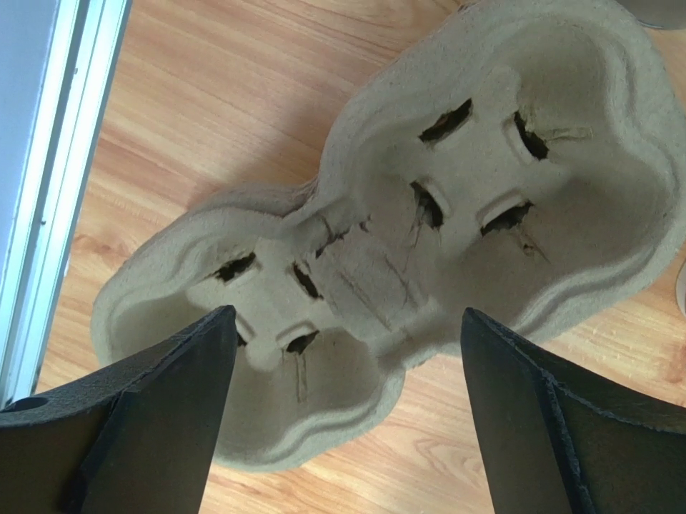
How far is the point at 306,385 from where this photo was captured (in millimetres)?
193

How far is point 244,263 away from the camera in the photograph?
0.666 ft

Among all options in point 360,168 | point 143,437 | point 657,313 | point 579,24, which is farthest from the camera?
point 657,313

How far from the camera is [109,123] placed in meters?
0.225

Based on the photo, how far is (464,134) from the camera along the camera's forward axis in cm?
17.1

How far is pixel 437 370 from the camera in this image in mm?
257

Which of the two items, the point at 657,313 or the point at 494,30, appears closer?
the point at 494,30

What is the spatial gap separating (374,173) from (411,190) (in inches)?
0.78

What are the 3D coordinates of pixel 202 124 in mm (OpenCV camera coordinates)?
(-67, -63, 221)

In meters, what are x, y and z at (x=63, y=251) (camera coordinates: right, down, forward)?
(-0.155, -0.003, 0.259)

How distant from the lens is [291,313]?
20.7 centimetres

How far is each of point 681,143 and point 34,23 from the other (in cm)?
29.0

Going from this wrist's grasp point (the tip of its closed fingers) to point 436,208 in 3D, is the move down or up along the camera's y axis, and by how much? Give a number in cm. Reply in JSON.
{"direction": "up", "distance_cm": 3.9}

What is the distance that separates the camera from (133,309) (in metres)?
0.180

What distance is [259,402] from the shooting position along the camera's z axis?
7.80 inches

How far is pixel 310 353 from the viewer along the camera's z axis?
204 millimetres

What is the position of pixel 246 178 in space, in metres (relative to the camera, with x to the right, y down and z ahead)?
(-0.047, -0.038, 0.228)

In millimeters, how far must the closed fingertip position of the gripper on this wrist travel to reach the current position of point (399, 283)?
23

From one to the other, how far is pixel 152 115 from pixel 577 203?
0.191 m

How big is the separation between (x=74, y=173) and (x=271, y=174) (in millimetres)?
113

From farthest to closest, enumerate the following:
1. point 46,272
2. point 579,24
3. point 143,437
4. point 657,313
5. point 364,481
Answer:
point 364,481
point 46,272
point 657,313
point 579,24
point 143,437

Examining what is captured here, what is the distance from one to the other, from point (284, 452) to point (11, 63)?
9.21 inches

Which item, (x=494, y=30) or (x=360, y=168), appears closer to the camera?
(x=494, y=30)

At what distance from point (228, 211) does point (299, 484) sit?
0.707 feet

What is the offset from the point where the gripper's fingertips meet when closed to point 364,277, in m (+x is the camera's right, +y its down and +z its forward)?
(0.006, -0.013, 0.010)

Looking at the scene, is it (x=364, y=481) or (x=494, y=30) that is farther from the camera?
(x=364, y=481)

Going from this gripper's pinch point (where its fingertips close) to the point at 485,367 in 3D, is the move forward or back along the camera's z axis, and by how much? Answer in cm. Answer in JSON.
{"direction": "back", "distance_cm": 2.9}
